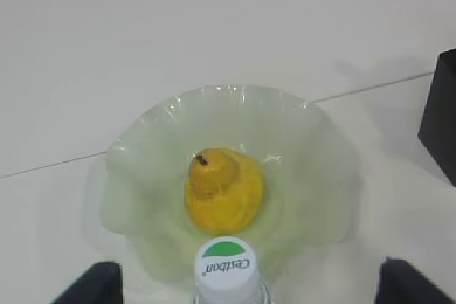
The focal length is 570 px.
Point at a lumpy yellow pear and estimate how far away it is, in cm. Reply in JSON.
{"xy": [226, 180], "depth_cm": 45.5}
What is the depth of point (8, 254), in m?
0.507
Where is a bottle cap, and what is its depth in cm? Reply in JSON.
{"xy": [228, 277], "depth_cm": 27.7}
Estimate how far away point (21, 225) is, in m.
0.527
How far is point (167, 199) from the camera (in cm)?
52.6
